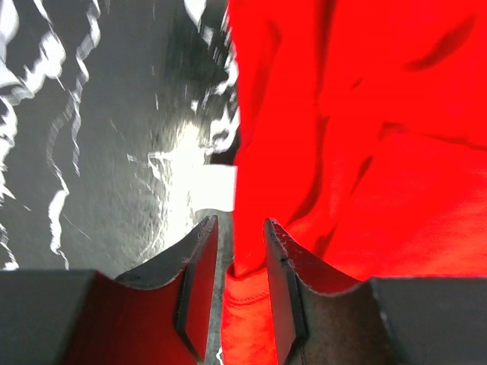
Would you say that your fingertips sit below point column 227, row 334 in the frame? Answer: no
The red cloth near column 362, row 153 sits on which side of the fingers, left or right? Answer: right
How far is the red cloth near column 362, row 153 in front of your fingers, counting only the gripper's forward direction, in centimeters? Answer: 4.0
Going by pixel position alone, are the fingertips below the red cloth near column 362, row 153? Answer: yes
